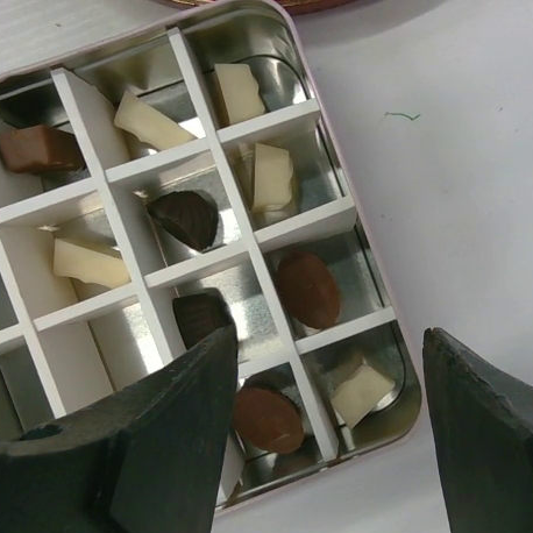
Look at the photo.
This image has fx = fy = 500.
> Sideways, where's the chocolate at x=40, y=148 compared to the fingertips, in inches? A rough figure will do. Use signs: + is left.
5
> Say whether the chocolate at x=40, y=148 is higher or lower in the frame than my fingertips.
higher
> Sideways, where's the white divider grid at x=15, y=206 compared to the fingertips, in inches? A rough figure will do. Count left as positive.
5
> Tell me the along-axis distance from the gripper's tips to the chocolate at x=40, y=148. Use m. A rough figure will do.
0.09
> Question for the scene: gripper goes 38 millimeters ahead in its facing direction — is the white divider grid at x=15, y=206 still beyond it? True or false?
true
